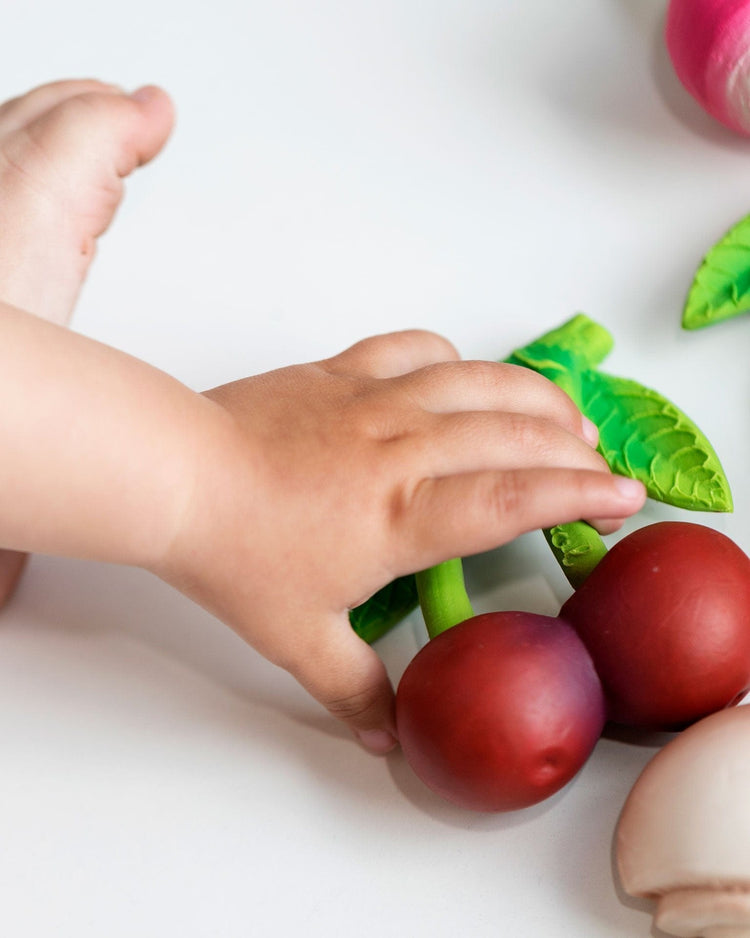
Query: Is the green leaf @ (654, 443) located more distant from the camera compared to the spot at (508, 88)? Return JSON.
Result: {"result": false}
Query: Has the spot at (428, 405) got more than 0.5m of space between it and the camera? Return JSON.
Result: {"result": false}
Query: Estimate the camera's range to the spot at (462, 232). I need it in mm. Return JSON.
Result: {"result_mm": 425}
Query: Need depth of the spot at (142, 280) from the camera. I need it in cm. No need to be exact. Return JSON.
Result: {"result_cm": 43}
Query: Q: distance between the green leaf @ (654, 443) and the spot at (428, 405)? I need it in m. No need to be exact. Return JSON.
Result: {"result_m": 0.05}
